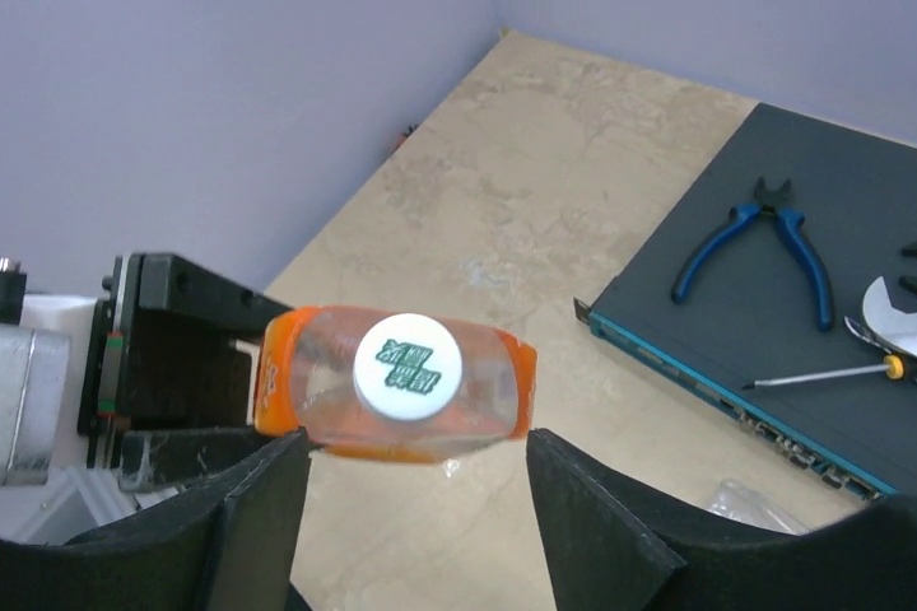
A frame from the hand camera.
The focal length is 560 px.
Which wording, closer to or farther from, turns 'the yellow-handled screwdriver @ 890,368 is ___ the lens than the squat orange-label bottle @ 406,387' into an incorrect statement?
closer to
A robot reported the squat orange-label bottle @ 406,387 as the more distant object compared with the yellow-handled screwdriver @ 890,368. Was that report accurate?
no
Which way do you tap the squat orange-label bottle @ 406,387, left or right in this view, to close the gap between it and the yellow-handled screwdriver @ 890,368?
right
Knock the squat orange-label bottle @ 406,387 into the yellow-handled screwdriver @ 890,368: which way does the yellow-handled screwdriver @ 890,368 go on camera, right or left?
right
